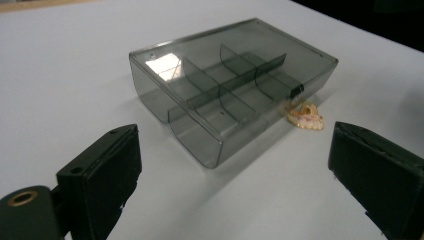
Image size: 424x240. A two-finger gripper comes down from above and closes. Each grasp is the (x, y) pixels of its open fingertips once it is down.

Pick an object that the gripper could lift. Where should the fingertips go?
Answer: [[222, 79], [255, 101]]

